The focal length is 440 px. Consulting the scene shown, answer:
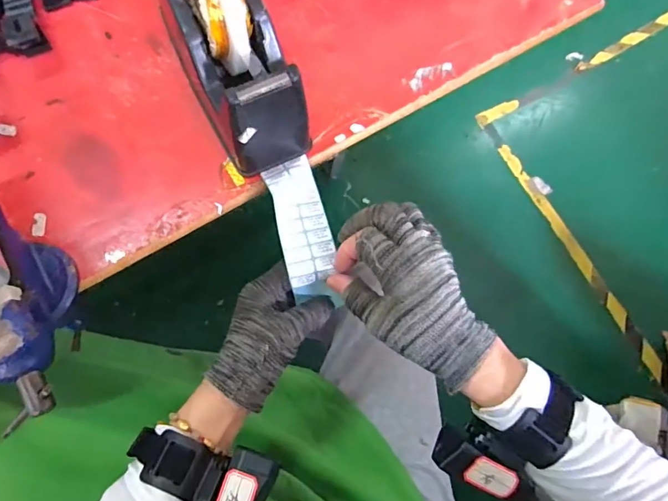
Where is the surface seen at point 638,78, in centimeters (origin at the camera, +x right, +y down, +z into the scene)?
(90.0, -51.2, 135.5)

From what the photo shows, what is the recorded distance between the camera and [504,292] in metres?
1.271

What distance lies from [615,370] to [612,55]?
2.972 feet

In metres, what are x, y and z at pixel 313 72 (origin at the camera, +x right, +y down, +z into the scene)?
(-0.020, -0.171, 0.419)

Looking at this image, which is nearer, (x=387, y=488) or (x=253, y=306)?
(x=253, y=306)

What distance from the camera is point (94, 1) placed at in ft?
1.375

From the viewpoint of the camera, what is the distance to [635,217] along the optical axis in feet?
4.682

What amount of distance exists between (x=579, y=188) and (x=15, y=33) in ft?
5.347

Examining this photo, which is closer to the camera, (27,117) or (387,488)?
(27,117)

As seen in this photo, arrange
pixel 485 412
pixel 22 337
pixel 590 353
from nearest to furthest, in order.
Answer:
1. pixel 22 337
2. pixel 485 412
3. pixel 590 353

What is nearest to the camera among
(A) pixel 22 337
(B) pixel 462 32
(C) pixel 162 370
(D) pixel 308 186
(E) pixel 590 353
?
(A) pixel 22 337

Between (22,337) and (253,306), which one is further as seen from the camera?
(253,306)

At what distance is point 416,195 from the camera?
1.293 meters

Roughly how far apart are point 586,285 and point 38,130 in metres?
1.271

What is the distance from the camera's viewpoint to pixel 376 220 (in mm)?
340

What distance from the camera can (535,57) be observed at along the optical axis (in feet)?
4.289

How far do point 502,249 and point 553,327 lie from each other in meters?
0.241

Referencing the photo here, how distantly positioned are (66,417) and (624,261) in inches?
61.97

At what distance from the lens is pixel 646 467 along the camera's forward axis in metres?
0.302

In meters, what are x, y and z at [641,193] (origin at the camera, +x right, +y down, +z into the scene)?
(0.937, -0.176, 1.411)

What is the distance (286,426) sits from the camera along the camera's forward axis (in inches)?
20.09

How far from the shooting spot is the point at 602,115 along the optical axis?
1.424m

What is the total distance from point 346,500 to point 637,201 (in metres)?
1.389
